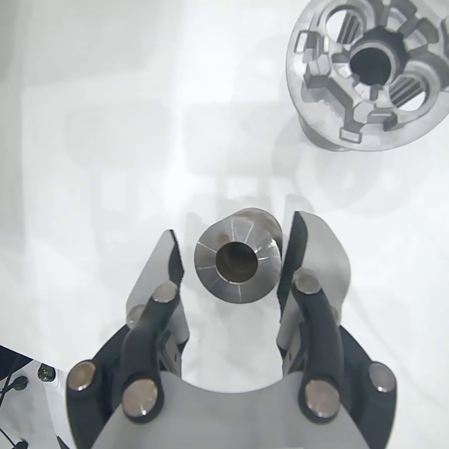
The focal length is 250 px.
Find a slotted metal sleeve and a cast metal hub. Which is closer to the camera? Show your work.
Slotted metal sleeve: pixel (208, 266), depth ≈ 10.5 cm
Cast metal hub: pixel (377, 60), depth ≈ 7.7 cm
Depths: 7.7 < 10.5
Closer: cast metal hub
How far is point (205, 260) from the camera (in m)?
0.11
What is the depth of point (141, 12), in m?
0.14
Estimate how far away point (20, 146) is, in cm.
17.7
